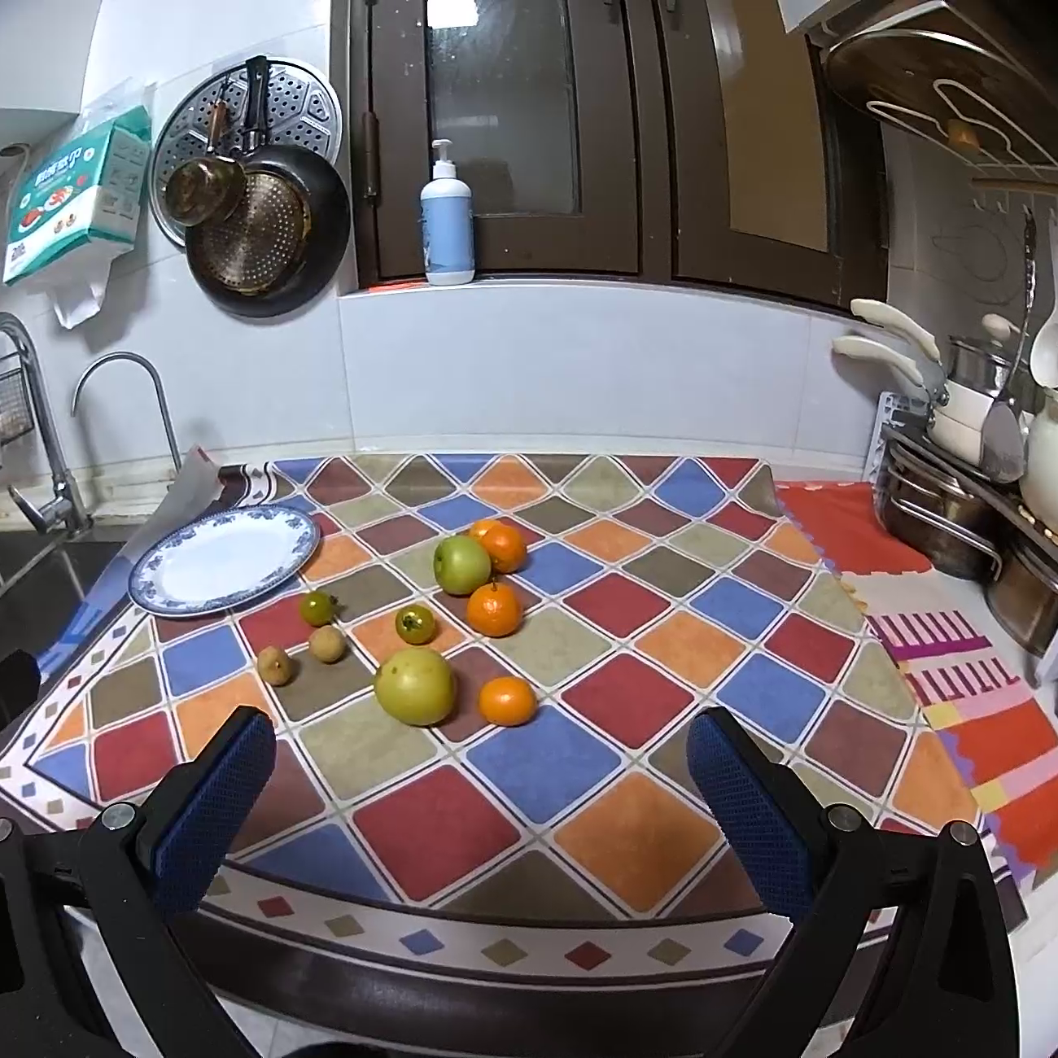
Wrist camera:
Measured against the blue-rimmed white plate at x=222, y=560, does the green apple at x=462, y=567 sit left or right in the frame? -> Right.
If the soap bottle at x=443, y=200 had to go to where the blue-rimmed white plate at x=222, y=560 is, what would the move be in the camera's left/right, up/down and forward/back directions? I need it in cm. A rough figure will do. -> Left: 23 cm, then down: 41 cm, then forward: 3 cm.
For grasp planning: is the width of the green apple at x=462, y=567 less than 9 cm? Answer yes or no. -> Yes.
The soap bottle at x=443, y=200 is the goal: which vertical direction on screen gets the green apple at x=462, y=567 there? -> Up.
